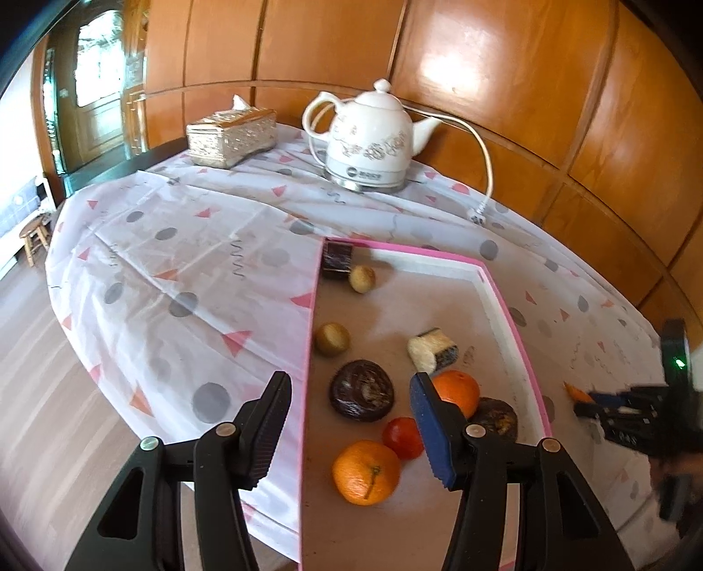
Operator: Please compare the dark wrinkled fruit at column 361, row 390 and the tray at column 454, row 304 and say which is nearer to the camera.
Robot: dark wrinkled fruit
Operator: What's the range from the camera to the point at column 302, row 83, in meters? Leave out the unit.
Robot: 0.468
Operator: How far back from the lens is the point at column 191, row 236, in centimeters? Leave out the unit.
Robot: 28.3
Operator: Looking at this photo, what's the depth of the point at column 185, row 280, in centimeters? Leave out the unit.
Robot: 23.4
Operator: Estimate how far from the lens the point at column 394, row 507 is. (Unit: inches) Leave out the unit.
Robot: 5.4
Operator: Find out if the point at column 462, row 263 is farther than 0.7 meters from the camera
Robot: No
